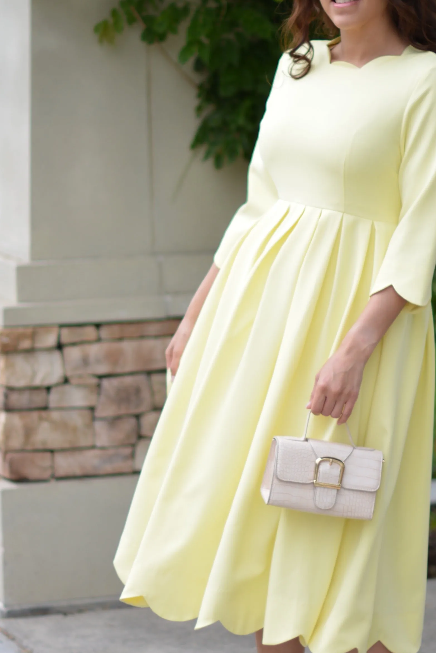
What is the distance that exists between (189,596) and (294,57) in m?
1.18

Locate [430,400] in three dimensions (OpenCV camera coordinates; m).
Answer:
(0.44, 0.15, 5.26)

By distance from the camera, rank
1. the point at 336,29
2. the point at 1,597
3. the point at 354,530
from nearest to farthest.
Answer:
the point at 354,530, the point at 336,29, the point at 1,597

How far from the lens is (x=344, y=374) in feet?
16.0

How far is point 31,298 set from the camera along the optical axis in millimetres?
7896

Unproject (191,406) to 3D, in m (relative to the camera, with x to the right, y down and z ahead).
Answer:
(-0.05, 0.17, 5.33)

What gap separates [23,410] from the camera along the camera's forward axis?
7905 millimetres

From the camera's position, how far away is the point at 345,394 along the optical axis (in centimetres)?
490

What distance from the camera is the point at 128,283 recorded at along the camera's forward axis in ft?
26.7

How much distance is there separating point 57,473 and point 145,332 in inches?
21.2

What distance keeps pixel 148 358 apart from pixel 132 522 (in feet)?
8.71

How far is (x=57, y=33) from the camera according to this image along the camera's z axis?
790 cm

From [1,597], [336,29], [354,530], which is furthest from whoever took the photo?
[1,597]

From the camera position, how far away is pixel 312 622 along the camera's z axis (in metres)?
4.98

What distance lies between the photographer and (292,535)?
5.04 meters

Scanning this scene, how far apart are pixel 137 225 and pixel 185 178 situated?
24 centimetres

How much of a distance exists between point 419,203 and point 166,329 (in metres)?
3.26

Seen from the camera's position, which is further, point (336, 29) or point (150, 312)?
point (150, 312)

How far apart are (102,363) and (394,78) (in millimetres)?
3131

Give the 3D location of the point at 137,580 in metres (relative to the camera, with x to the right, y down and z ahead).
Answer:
(-0.17, 0.53, 5.28)

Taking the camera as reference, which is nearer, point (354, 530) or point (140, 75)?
point (354, 530)

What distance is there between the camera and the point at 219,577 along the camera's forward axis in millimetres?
5076

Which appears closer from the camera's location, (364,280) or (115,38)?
(364,280)
